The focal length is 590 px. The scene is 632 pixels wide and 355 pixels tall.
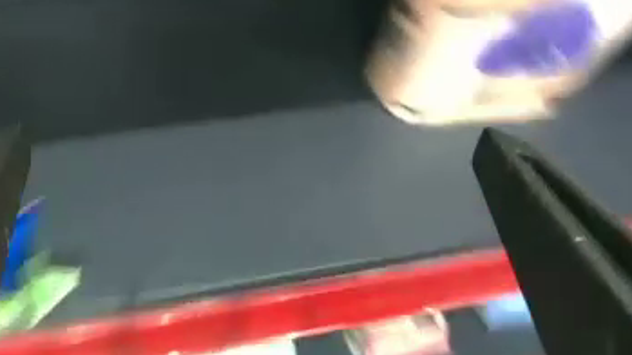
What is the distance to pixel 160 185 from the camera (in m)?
0.410

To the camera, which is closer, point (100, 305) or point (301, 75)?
point (100, 305)

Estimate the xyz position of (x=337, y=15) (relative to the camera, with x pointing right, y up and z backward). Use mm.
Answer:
(17, 147, -552)

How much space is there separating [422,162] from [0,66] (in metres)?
0.343

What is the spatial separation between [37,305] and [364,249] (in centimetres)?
21.2

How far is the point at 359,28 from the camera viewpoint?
0.545m

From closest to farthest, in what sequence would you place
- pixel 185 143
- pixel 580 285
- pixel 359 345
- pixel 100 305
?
1. pixel 580 285
2. pixel 100 305
3. pixel 185 143
4. pixel 359 345

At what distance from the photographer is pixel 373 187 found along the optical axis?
437mm

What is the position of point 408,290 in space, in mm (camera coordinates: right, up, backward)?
(59, -75, -413)

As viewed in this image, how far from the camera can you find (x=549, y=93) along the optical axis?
47.0 centimetres

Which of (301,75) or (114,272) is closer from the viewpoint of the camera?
(114,272)

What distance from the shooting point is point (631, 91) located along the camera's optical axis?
1.755 feet

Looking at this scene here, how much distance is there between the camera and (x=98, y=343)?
13.58 inches

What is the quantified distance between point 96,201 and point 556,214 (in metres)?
0.342

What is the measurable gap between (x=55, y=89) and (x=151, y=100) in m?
0.078

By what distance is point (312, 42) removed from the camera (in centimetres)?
52.5

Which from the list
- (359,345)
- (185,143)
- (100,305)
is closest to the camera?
(100,305)

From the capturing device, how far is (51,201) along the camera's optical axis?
387 millimetres

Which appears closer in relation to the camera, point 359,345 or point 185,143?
point 185,143

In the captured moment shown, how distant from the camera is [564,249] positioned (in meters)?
0.106

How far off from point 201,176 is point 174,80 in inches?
3.97

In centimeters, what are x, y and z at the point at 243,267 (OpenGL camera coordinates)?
(-4.7, -5.8, -38.2)

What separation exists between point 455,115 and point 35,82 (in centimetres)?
32.8
